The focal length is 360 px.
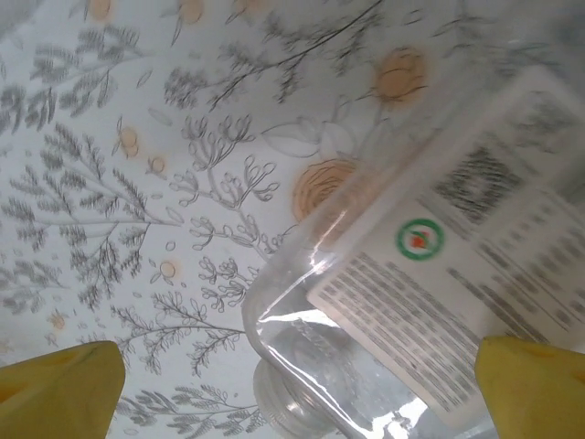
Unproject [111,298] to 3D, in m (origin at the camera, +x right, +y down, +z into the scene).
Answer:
(-0.106, 0.045, 0.203)

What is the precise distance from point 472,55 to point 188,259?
0.498 feet

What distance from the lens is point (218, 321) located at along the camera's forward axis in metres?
0.186

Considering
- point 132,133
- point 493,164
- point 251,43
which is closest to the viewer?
point 493,164

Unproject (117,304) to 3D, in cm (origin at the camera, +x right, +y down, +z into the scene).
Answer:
(-10.2, 4.9, 20.3)

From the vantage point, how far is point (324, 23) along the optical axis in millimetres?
138

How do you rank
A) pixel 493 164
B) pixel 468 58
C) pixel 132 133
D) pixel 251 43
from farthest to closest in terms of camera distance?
pixel 132 133 → pixel 251 43 → pixel 468 58 → pixel 493 164

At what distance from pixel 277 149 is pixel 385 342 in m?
0.090

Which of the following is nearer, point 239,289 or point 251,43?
point 251,43

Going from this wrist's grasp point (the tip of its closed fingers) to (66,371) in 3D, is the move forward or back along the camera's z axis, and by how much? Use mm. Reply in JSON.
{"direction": "back", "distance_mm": 21}

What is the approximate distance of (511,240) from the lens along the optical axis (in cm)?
9.1

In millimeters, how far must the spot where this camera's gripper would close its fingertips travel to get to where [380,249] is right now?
36

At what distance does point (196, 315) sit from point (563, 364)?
0.523ft

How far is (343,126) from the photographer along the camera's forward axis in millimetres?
145

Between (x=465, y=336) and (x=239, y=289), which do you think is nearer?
(x=465, y=336)

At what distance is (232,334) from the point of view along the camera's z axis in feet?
0.607

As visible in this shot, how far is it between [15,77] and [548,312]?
0.252 m

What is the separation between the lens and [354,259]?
10.3 cm

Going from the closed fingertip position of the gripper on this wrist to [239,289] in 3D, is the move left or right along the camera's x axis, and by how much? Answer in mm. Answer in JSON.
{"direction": "left", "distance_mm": 29}

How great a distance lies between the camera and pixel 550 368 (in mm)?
71

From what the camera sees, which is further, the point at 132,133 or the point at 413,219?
the point at 132,133

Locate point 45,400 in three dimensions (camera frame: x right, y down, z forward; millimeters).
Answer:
(-47, 34, 66)

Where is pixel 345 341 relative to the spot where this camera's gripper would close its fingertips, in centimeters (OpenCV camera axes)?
(1.5, 0.3, 1.9)

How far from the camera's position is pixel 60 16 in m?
0.169

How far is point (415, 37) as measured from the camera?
5.12 inches

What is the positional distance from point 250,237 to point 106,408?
0.308 ft

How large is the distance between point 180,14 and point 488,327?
0.166 meters
